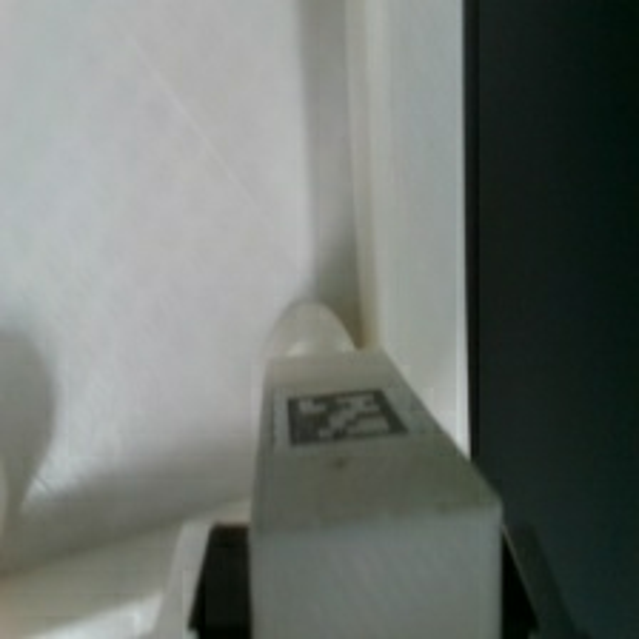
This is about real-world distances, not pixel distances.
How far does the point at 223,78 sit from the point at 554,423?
14.1 centimetres

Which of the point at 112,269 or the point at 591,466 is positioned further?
the point at 591,466

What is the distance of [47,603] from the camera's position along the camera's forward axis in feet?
0.444

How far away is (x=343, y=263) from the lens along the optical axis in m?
0.151

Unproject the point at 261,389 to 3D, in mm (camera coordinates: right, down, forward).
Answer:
(-21, 14, 152)

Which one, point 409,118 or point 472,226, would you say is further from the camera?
point 472,226

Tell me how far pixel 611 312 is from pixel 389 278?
0.336ft

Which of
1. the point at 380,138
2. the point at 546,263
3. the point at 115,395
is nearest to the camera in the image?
the point at 380,138

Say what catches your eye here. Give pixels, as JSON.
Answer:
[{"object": "leg", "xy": [358, 472]}]

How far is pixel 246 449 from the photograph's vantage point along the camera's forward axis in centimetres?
15.4

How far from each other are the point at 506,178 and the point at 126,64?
126 millimetres

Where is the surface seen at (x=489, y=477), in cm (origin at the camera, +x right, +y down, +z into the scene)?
(6.3, 3.5, 17.4)

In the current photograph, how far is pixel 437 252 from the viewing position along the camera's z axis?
0.424ft

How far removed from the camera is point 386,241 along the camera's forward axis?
0.414 ft

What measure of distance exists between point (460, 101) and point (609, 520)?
0.129 metres

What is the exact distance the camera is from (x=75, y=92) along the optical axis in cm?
13.3

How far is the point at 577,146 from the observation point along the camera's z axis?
162 mm

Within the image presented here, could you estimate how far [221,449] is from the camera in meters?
0.153
